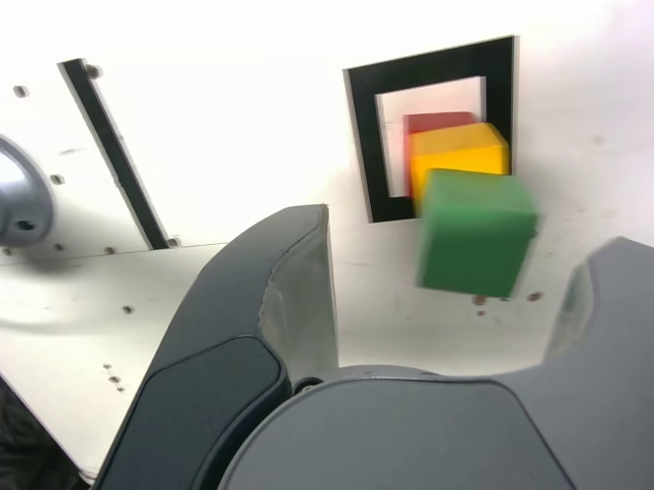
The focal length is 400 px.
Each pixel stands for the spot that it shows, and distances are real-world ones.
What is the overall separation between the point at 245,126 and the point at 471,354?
10.32 inches

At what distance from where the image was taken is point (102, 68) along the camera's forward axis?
26.7cm

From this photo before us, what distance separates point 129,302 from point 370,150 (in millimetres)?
271

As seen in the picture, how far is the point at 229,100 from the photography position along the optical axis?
10.40 inches

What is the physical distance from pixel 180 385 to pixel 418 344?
0.304 metres

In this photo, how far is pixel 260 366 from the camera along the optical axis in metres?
0.070

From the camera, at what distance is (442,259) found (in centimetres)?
15.9

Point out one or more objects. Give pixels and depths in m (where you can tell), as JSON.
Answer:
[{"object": "tape strip", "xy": [112, 153], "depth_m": 0.298}, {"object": "yellow cube", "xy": [460, 151], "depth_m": 0.177}, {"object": "red cube", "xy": [434, 121]}, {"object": "green cube", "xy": [474, 232], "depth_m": 0.150}]

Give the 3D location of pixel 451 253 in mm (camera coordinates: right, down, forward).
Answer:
(50, 3, 157)

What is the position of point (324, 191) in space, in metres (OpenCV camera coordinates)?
(0.000, -0.039, 0.287)

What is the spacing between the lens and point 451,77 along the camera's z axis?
9.28 inches

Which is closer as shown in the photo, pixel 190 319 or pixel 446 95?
pixel 190 319

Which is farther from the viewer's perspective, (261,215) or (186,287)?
(186,287)

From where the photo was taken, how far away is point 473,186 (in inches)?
6.47

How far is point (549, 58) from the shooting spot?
0.223 m

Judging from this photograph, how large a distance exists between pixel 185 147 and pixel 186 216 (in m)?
0.057

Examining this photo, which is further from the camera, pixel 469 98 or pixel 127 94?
pixel 127 94

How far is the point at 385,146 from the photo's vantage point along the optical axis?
0.863 ft
